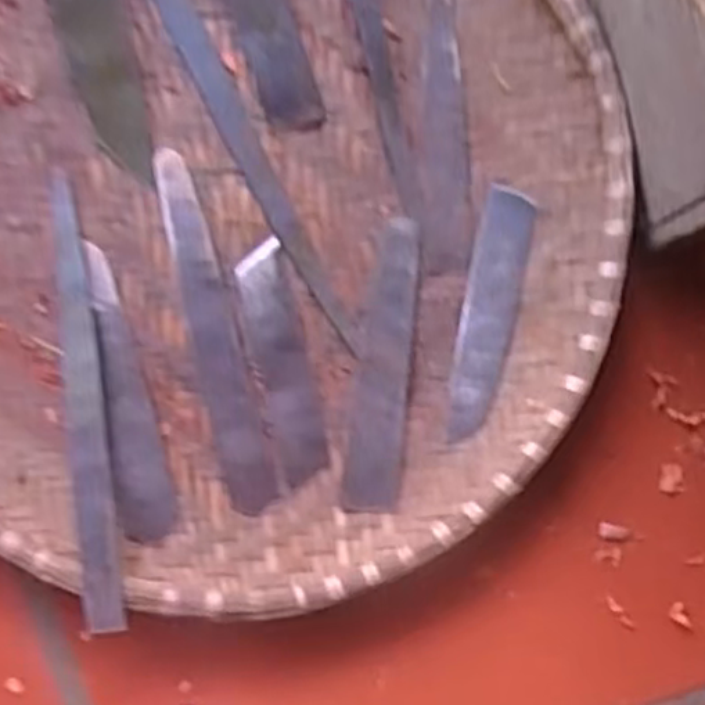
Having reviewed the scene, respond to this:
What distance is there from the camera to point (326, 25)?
44.6 centimetres

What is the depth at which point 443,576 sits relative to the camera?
1.399 ft

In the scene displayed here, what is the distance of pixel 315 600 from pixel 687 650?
0.17 metres

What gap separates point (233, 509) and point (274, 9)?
0.702 feet

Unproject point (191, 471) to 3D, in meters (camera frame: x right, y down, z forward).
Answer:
(-0.071, 0.054, 0.429)

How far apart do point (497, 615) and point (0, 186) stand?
0.29 metres

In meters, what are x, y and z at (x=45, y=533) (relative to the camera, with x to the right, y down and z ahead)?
(-0.131, 0.080, 0.416)

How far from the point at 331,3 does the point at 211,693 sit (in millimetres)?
310

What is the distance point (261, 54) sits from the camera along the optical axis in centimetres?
43.8

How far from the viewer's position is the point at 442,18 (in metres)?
0.44

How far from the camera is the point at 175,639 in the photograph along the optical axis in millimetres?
424

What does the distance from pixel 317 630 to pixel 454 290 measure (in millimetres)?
166

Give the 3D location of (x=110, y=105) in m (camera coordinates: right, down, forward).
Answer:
(-0.102, -0.102, 0.438)

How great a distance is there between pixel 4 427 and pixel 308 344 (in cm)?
13.7

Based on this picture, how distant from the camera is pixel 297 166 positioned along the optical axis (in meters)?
0.44

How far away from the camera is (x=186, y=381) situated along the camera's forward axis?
1.425 ft

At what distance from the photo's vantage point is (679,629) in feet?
1.38

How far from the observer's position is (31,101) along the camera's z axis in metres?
0.44
